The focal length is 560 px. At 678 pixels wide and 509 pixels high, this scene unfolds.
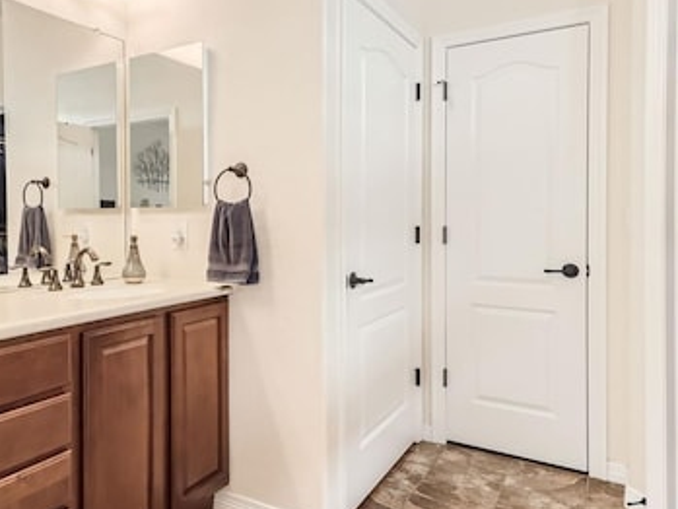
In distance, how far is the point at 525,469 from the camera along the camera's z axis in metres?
2.97

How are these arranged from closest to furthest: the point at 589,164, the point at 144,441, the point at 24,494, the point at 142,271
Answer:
the point at 24,494
the point at 144,441
the point at 142,271
the point at 589,164

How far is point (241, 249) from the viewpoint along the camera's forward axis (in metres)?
2.12

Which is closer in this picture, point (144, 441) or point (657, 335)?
point (144, 441)

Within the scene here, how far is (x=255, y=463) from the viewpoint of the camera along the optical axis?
228cm

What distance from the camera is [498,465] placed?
118 inches

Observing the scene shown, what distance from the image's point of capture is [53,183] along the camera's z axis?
2.18m

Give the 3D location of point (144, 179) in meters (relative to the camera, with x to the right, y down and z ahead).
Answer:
(-0.89, -0.34, 2.43)

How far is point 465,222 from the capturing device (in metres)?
3.08

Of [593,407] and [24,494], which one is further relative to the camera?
[593,407]

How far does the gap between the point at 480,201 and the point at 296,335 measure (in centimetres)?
136

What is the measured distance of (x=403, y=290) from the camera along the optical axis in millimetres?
2937

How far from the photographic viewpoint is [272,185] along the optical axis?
2.17 m

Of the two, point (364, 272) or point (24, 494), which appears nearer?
point (24, 494)

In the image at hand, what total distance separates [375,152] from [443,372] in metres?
1.31

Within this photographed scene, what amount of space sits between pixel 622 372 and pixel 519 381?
0.43 meters

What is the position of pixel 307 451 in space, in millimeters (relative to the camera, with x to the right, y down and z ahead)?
(-134, 737, 2183)

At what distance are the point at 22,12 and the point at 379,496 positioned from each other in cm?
249

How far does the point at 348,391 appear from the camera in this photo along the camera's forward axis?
92.4 inches

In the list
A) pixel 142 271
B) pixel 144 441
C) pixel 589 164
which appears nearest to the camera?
pixel 144 441

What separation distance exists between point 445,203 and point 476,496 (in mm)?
1390

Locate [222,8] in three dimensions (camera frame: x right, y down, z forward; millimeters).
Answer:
(-480, -1009, 2202)

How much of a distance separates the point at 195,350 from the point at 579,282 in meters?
1.85
